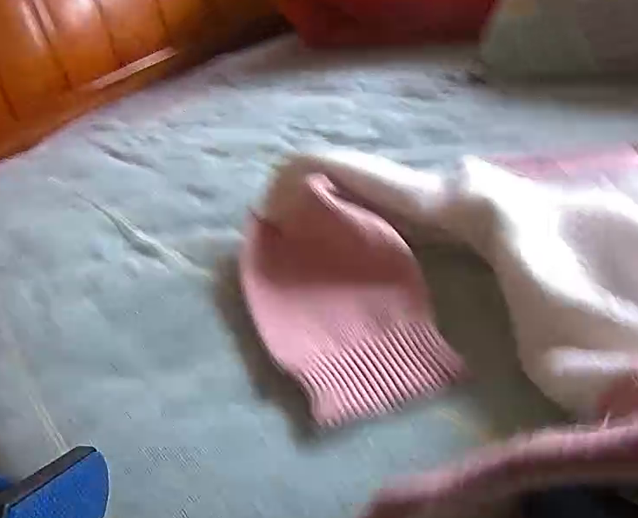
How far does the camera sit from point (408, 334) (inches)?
about 12.5 in
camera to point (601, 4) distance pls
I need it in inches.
about 25.0 in
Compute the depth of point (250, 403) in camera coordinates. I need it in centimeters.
about 30.9 cm
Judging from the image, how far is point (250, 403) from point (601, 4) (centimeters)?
about 59.5 cm
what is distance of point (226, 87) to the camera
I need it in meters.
about 1.067 m
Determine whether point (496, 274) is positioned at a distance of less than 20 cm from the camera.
no
